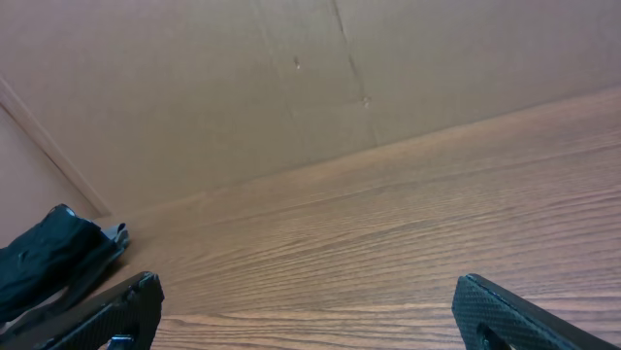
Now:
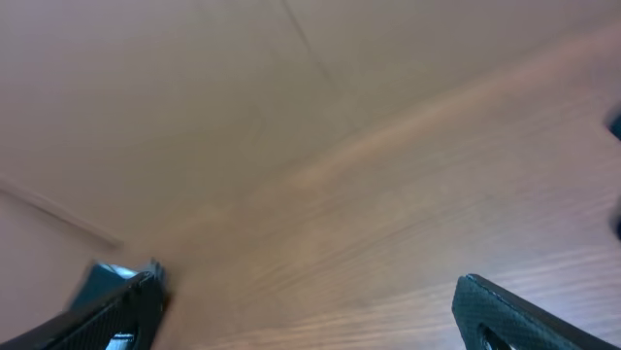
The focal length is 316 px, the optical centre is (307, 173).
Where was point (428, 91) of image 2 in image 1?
[460, 112]
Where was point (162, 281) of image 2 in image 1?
[121, 246]
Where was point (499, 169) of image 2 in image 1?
[529, 184]
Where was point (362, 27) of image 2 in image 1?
[401, 22]
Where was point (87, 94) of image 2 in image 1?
[121, 36]
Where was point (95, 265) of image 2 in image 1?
[61, 205]
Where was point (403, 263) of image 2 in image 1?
[382, 264]
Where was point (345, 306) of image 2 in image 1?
[296, 300]
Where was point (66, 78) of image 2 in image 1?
[108, 14]
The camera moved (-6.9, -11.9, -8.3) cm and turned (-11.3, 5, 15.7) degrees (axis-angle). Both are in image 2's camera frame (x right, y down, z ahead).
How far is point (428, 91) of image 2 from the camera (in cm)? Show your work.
In image 1: (460, 112)
Lens distortion: small
Corrected for the turn = (460, 112) rotated by (11.3, -5, -15.7) degrees = (406, 10)
Parallax in y = 10 - 91 = -81 px
Pixels from centre = 10 - 173 = -163 px
Depth = (focal length * move down - pixels from centre * move ahead) / parallax = (316 * (-11.9) - (-163) * (-8.3)) / (-81) = (-3760.4 - 1352.9) / (-81) = -5113.3 / (-81) = 63.1 cm
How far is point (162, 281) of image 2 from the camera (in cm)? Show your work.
In image 1: (121, 246)
Lens distortion: small
Corrected for the turn = (121, 246) rotated by (11.3, -5, -15.7) degrees = (110, 237)
Parallax in x = 110 - 162 = -52 px
Pixels from centre = 110 - 307 = -197 px
Depth = (focal length * move right - pixels from centre * move ahead) / parallax = (316 * (-6.9) - (-197) * (-8.3)) / (-52) = (-2180.4 - 1635.1) / (-52) = -3815.5 / (-52) = 73.4 cm
